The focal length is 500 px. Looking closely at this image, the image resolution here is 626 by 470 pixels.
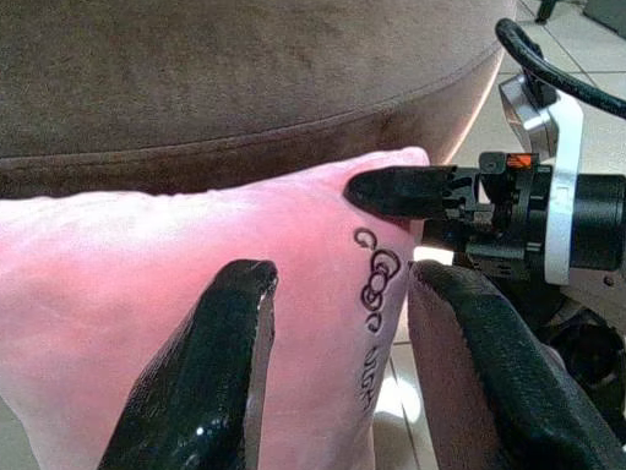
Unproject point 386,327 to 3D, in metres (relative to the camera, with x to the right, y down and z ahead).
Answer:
(0.041, 0.051, 0.278)

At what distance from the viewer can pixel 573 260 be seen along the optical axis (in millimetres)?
234

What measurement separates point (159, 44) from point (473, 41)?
0.214 meters

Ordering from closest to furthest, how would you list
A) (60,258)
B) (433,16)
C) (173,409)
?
(173,409), (60,258), (433,16)

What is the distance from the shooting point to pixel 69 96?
0.810 ft

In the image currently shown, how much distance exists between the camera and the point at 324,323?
25.4cm

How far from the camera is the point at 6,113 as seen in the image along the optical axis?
24.4 cm

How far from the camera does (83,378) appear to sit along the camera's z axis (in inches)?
9.20

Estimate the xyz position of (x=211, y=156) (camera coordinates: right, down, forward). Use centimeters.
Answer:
(-5.6, -4.4, 27.6)

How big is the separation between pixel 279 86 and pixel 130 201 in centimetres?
10.2

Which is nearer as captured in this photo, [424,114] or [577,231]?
[577,231]

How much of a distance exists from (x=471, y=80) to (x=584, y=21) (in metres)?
1.074

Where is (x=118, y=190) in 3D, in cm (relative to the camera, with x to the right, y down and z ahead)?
(-11.1, -2.5, 28.0)

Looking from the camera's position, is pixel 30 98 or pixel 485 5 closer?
pixel 30 98

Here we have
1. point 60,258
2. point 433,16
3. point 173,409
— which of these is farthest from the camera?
point 433,16

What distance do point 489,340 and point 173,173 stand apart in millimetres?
238

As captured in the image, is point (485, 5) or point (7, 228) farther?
point (485, 5)

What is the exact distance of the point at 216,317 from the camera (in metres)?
0.073

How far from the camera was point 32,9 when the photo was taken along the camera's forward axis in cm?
25.3

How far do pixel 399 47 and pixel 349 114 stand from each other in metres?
0.053

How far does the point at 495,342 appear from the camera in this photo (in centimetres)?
6.8

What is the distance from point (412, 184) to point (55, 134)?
185 mm

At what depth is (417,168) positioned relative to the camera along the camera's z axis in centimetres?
26.6
